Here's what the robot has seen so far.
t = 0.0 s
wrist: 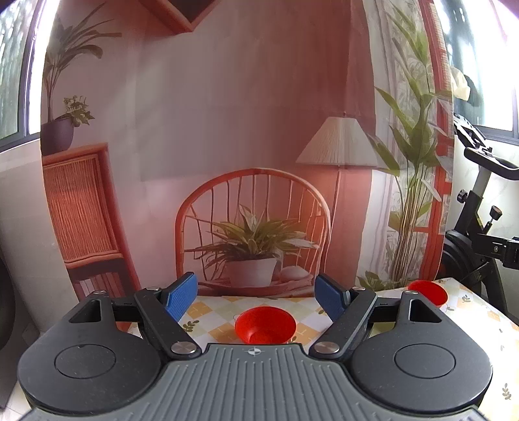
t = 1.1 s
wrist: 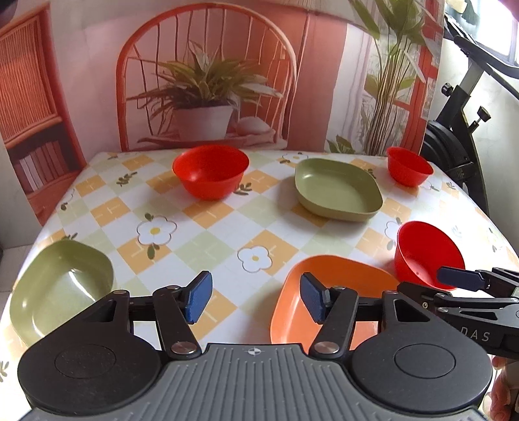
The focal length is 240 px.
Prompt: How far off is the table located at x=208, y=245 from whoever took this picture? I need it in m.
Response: 0.306

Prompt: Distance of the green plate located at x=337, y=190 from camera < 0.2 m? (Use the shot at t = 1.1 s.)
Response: no

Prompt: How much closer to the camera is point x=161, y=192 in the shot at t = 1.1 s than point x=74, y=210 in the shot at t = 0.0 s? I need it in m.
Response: 0.110

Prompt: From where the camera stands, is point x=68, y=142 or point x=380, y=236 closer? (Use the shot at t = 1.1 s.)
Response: point x=380, y=236

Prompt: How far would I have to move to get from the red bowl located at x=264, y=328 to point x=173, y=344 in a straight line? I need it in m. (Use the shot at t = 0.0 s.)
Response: 0.470

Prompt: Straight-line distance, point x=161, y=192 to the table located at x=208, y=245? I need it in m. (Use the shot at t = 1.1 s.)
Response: 0.144

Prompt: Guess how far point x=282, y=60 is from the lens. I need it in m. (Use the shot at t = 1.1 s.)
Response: 0.464

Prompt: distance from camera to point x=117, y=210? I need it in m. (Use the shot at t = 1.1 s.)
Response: 0.341

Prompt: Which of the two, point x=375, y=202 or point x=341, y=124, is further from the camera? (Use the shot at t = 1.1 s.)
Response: point x=341, y=124

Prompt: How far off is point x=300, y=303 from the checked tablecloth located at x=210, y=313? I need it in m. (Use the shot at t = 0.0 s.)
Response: 0.225

